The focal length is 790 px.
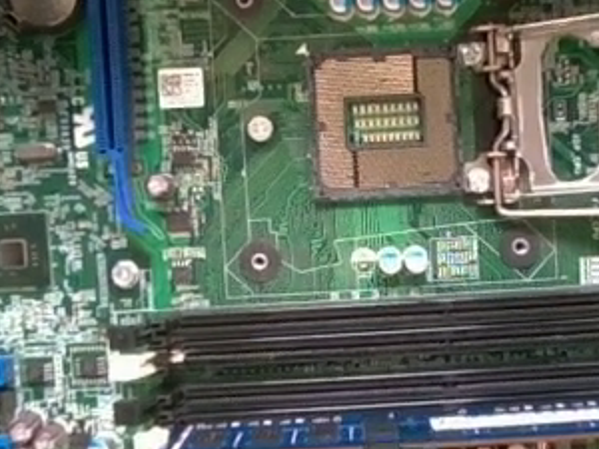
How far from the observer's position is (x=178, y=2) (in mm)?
229

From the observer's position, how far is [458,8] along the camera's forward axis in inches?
8.79

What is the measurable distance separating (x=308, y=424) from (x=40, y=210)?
99 millimetres

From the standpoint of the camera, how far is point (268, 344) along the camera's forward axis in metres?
0.225

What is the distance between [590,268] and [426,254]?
4.7 cm

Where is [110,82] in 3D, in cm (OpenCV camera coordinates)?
(-5.2, -3.9, 22.3)

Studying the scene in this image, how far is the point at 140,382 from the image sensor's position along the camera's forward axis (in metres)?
0.220

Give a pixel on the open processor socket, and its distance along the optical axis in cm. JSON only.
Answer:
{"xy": [384, 122], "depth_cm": 22.5}

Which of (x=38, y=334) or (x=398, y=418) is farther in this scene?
(x=38, y=334)

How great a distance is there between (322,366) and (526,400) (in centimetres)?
5.8

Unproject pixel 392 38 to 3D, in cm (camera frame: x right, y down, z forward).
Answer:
(2.7, -5.3, 22.5)

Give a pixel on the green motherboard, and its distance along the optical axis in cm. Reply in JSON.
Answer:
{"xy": [226, 160], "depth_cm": 22.9}

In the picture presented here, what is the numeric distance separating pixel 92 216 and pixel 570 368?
14.4 cm

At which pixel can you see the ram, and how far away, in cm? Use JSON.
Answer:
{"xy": [306, 432], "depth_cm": 21.4}

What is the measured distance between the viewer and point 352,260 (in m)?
0.228

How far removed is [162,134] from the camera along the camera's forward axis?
0.231 meters

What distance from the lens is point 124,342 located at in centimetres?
21.4

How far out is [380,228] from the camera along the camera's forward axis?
227 millimetres
